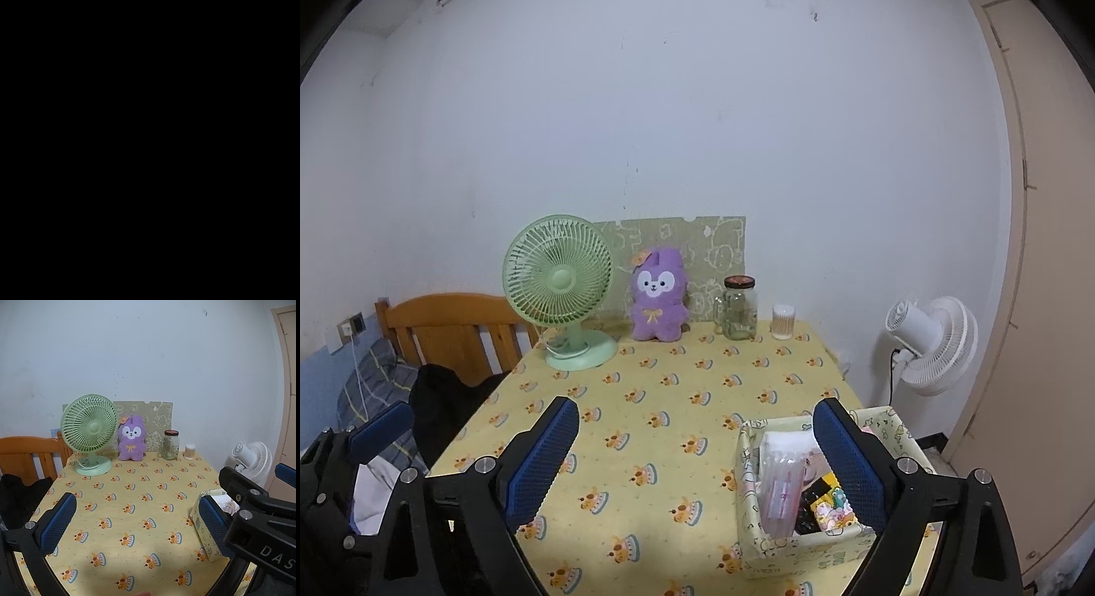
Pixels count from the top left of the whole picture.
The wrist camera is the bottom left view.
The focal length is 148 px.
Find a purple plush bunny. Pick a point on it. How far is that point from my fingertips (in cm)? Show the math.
Where the fingertips would meet: at (136, 490), depth ~ 13.1 cm
Purple plush bunny: at (131, 441), depth ~ 69.2 cm
Ahead = object depth - fingertip depth = 69.2 - 13.1 = 56.1 cm
Right of the fingertips ~ -2.3 cm
Down from the fingertips ~ -8.3 cm
Straight-line distance = sqrt(ahead**2 + right**2 + down**2) = sqrt(56.1**2 + (-2.3)**2 + (-8.3)**2) = 56.8 cm
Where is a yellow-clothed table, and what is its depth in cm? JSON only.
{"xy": [135, 500], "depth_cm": 45.3}
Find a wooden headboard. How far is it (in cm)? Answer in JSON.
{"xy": [20, 452], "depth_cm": 72.9}
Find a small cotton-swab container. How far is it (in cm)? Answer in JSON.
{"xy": [189, 451], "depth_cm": 72.0}
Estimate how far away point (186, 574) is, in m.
0.213
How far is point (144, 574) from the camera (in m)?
0.223
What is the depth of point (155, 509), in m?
0.413
